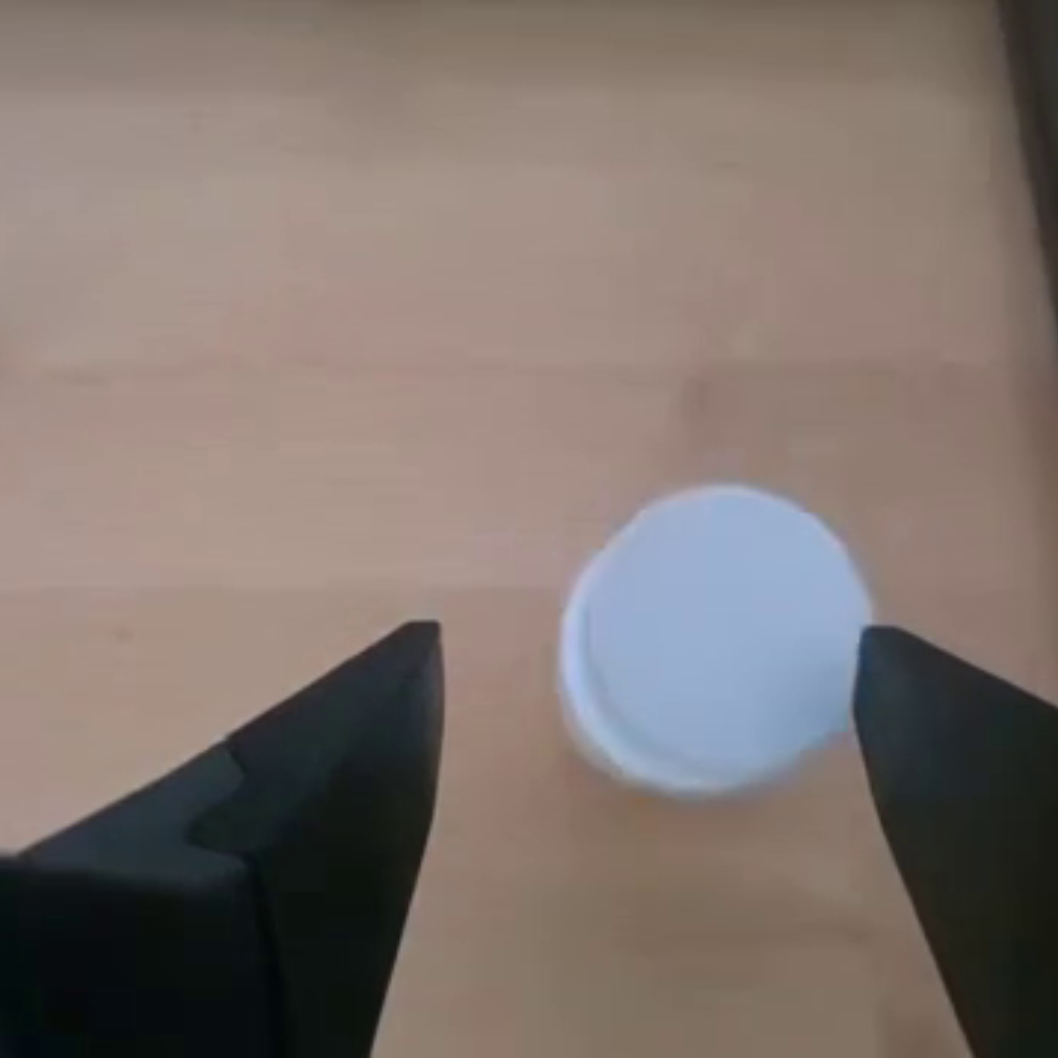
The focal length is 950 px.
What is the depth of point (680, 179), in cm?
21.5
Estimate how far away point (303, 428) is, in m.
0.20
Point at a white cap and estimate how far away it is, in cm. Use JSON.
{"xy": [718, 614], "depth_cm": 12.1}
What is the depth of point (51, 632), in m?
0.19
